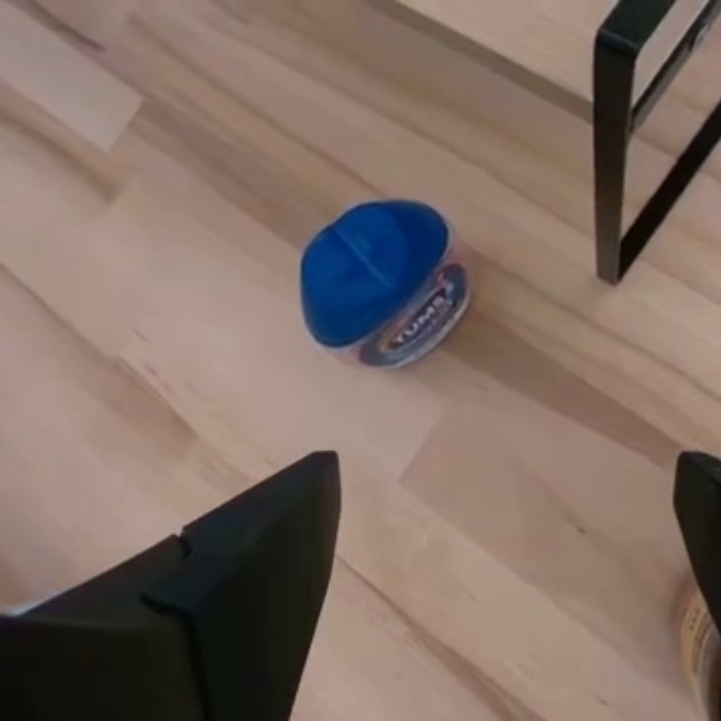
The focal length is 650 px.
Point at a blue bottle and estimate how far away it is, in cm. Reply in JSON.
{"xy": [385, 271], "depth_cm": 24.7}
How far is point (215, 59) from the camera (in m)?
0.390
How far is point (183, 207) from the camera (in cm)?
37.6
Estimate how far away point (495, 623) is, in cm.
29.9
